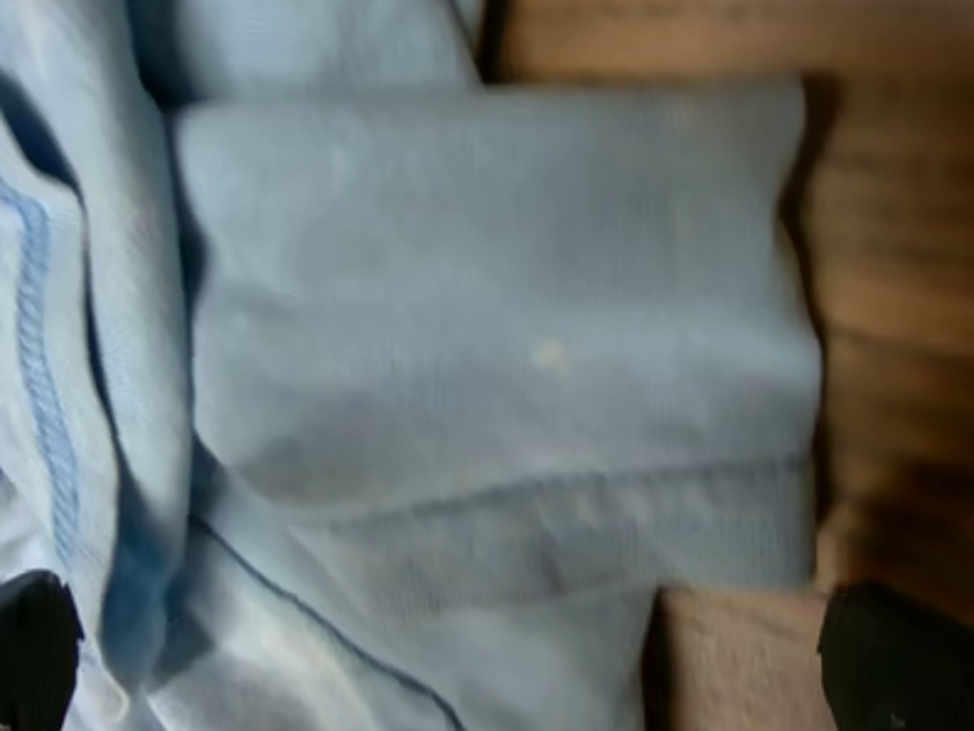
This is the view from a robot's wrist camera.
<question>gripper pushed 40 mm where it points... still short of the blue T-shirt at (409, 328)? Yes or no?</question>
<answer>No</answer>
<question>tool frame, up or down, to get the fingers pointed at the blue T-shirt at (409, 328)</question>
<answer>Up</answer>
